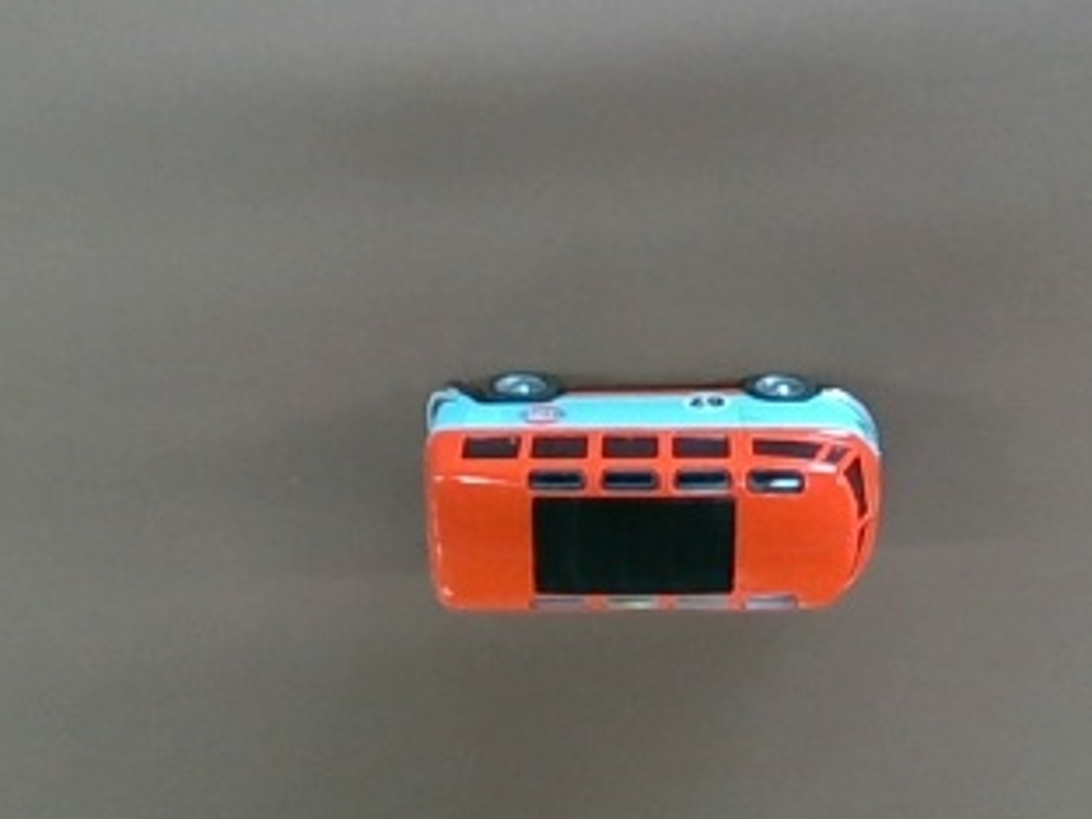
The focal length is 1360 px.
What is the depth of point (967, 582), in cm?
40.9
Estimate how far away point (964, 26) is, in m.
0.355
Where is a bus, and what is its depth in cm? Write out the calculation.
Pixel: (649, 509)
Edge pixels: (425, 491), (880, 491)
Size in pixels = 880 − 425 = 455 px
Real size ≈ 11.8 cm
Distance from the camera = focal length × real size ÷ size in pixels = 1360 × 11.8 ÷ 455 = 35.3 cm
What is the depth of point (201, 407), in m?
0.387
